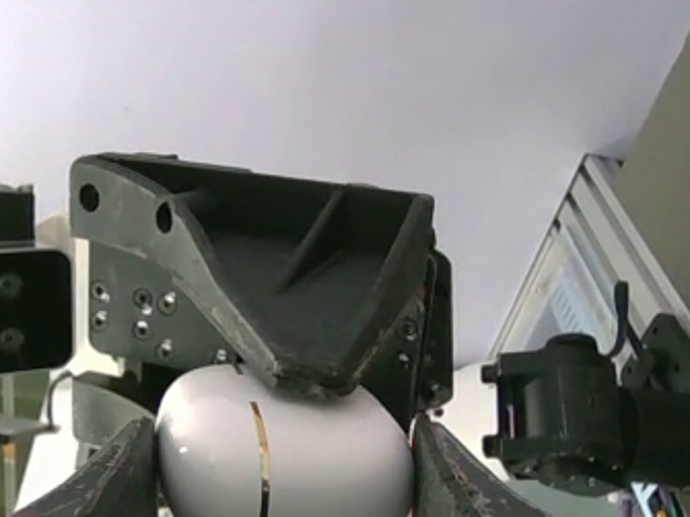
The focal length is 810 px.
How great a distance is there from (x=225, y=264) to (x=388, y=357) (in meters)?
0.053

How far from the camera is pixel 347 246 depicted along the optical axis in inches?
8.13

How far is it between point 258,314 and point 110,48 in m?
0.558

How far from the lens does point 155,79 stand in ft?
2.217

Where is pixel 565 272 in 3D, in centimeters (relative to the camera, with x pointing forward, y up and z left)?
(76.7, -1.5, -20.6)

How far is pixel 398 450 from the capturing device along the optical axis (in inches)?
5.41

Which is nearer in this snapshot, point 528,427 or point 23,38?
point 528,427

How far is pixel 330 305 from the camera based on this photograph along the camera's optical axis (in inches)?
6.60

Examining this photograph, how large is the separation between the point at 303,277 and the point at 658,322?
1.569ft

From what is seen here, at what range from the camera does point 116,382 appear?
231mm

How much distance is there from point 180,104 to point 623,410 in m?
0.429

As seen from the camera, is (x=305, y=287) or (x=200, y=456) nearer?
(x=200, y=456)

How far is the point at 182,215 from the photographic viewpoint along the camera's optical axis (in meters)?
0.196

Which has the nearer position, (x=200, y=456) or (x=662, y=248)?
(x=200, y=456)

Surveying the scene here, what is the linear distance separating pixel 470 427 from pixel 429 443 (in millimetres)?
698

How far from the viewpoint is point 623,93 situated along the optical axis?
2.366ft

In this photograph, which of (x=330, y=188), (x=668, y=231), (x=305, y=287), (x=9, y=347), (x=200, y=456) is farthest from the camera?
(x=668, y=231)

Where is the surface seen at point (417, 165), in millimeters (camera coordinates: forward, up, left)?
(749, 83, -65)

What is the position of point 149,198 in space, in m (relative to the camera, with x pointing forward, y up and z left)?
(0.205, 0.015, 0.050)

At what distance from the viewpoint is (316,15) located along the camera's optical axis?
0.659 meters

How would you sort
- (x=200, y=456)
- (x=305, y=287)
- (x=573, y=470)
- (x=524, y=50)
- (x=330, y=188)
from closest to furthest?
(x=200, y=456)
(x=305, y=287)
(x=330, y=188)
(x=573, y=470)
(x=524, y=50)

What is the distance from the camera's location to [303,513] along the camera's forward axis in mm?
130

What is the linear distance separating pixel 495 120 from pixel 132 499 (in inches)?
25.90
